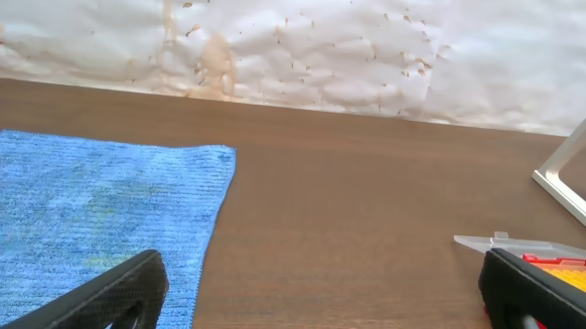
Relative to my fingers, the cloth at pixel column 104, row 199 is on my left.
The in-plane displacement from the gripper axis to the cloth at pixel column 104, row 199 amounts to 234 millimetres left and 125 millimetres down.
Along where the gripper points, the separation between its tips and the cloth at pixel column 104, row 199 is 194 millimetres.
